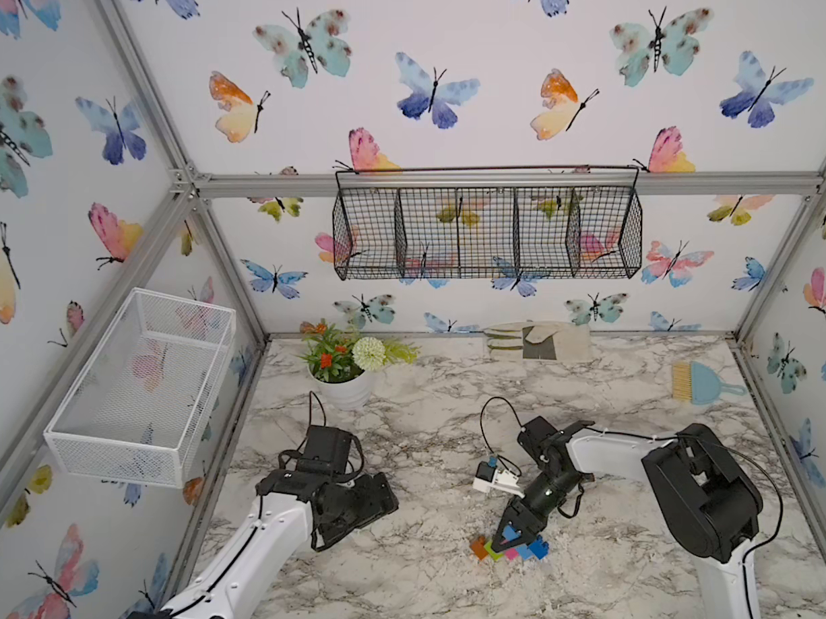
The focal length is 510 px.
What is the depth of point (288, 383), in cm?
115.1
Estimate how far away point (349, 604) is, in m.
0.84
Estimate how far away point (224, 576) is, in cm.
47.1
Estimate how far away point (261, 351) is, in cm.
126.2
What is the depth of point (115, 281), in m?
0.76
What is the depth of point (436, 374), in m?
1.17
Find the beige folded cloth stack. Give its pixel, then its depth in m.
(567, 341), 1.226 m
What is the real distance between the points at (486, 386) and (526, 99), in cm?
56.8
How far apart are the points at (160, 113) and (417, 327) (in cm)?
64.5
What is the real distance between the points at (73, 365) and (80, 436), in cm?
11.6
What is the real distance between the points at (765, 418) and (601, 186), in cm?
62.0
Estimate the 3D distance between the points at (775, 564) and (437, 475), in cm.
62.3
